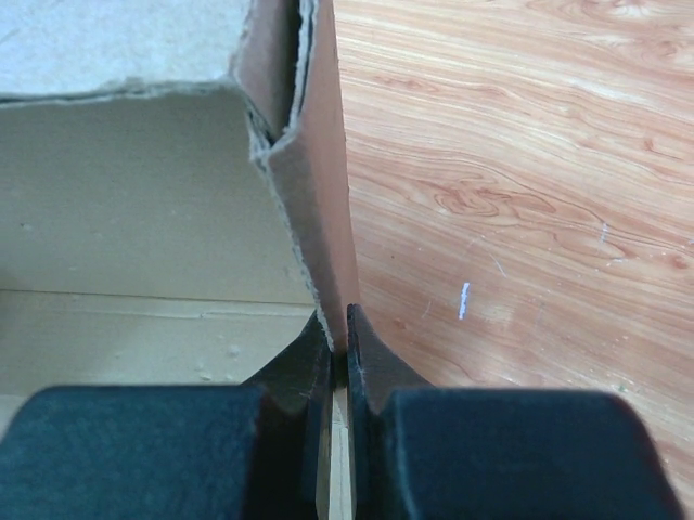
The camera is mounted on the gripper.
Question: Would you say the surface at x=648, y=27 is behind the surface at x=673, y=374, depth-wise, from the camera's view? Write 1 for yes and 0 for no.
Answer: 1

Question: please estimate depth for the surface at x=223, y=311
Answer: 228 millimetres

Question: distance from camera to the surface at x=419, y=142?
Answer: 327 millimetres

Question: At what distance from the camera does the surface at x=562, y=113 appear?
Answer: 306 millimetres

Question: Can you estimate how far the surface at x=93, y=330 is from the surface at x=345, y=82?
Answer: 265 millimetres

Question: Range to the surface at x=345, y=82?
Answer: 354 millimetres

Question: How much distance separates the camera from the surface at x=93, y=330?
Answer: 230 millimetres

